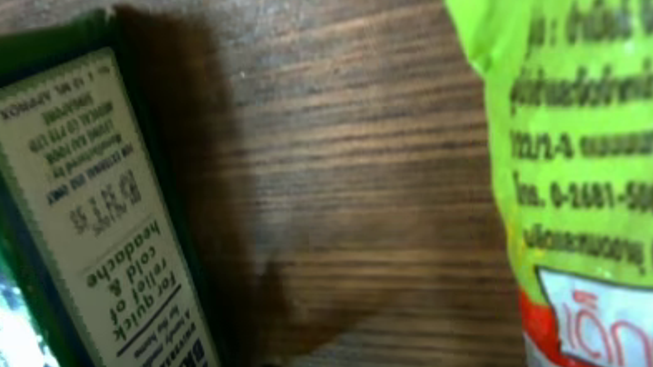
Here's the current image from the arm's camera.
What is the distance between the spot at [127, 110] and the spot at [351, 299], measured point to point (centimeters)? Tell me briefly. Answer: About 4.6 cm apart.
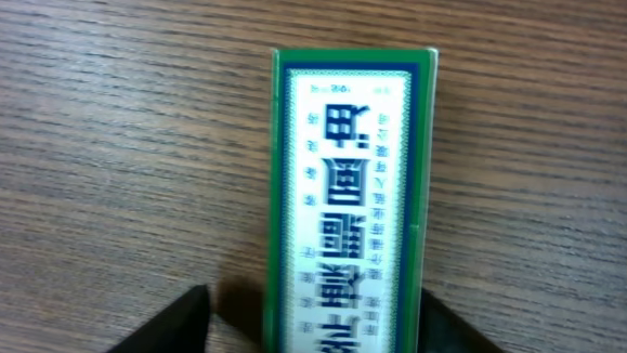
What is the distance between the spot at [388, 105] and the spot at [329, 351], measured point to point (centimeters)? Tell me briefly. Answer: About 5.3 cm apart.
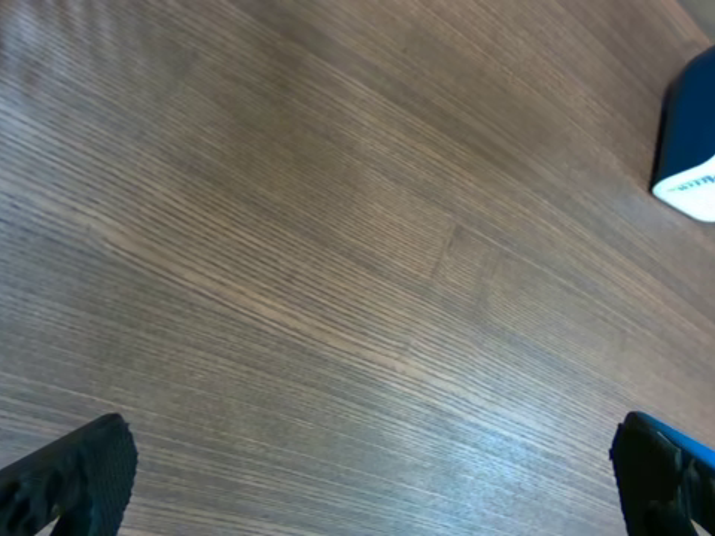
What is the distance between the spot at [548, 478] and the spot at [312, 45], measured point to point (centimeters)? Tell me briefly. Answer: About 29.8 cm apart.
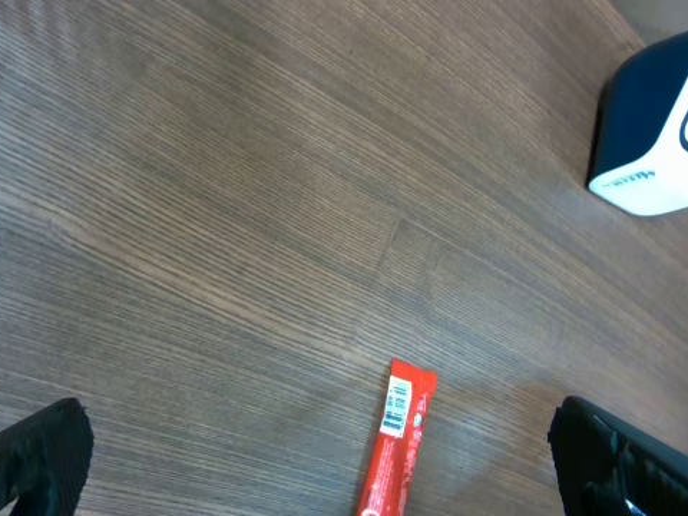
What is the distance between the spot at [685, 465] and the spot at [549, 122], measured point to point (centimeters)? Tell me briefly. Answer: About 34.6 cm apart.
